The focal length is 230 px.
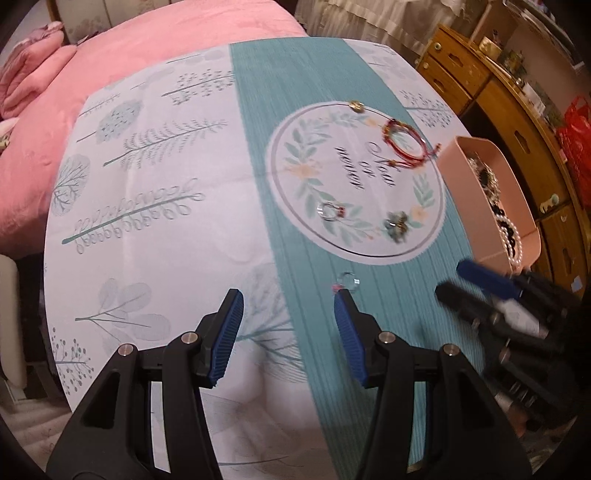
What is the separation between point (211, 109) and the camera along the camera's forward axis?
0.758ft

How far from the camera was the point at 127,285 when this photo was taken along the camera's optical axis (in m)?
0.159

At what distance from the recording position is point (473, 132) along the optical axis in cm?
69.7

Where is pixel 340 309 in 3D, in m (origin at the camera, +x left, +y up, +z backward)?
(-0.025, -0.039, -0.107)

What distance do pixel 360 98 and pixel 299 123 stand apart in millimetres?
110

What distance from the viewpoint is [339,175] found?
0.691ft

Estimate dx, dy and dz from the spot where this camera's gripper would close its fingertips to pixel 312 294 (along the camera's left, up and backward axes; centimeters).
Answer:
(-1.8, -1.4, -4.1)

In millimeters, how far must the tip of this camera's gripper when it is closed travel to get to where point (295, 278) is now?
45

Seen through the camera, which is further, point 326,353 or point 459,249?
point 459,249

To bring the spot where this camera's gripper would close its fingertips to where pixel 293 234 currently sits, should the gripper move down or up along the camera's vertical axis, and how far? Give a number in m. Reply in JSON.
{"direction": "up", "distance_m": 0.033}

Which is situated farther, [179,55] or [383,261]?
[179,55]

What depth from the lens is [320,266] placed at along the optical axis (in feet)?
0.590

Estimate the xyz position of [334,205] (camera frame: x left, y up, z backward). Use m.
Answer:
(-0.039, 0.024, -0.199)

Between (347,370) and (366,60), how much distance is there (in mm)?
456

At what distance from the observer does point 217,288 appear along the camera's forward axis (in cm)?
16.7

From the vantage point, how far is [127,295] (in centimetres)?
15.6

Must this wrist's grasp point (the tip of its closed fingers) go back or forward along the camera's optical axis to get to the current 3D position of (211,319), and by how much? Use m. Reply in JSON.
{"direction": "back", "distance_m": 0.039}

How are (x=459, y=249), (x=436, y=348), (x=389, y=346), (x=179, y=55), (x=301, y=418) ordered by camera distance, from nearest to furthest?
(x=389, y=346), (x=301, y=418), (x=436, y=348), (x=459, y=249), (x=179, y=55)

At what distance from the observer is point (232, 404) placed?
13.6 cm

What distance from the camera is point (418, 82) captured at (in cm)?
30.5

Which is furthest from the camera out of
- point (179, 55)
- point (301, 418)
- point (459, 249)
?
point (179, 55)

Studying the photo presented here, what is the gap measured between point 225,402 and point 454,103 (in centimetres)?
110.8

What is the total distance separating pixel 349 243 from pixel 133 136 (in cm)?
27.5

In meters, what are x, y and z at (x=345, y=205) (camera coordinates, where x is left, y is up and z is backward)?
(-0.050, 0.024, -0.200)

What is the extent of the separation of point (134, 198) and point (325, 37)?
44.7 cm

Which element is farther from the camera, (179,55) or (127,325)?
(179,55)

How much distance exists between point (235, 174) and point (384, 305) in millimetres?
176
